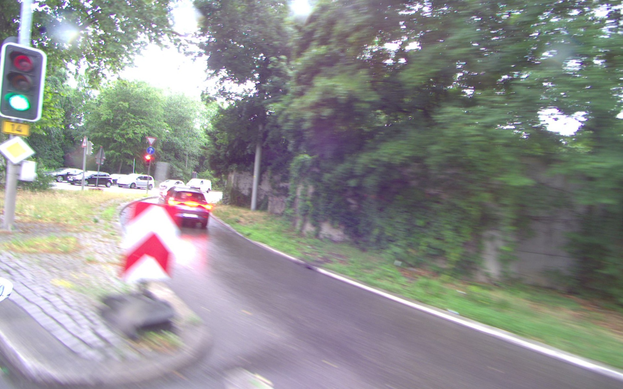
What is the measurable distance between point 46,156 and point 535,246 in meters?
59.1

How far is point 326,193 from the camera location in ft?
39.2

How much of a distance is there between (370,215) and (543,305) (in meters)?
4.73

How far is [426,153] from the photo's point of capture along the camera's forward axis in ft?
24.0

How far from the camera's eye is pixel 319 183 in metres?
12.1

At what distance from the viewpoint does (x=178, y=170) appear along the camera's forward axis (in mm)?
62118

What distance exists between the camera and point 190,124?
6277 centimetres

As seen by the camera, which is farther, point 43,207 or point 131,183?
point 131,183

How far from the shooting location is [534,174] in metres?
8.28

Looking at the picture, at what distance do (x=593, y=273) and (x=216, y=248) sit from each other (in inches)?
366

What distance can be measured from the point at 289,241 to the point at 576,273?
7.86m

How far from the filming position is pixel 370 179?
7.70 m

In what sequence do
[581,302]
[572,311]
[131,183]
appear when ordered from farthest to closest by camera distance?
[131,183] > [581,302] > [572,311]

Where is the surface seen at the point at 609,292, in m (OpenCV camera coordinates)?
(6.28, 1.81, 6.77)

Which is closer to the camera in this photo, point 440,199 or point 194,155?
point 440,199

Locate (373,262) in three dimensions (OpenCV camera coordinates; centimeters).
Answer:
(166, 155, 873)

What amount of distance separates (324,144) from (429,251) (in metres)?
4.24

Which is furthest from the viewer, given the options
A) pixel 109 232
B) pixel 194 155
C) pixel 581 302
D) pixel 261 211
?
pixel 194 155

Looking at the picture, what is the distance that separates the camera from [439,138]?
6.84 m

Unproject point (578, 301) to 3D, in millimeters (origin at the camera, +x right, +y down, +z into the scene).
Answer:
(5634, 2013, 6793)

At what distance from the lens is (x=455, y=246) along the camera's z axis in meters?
7.49

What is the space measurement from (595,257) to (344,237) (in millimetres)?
7014

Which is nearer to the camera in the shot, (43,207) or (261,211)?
(43,207)
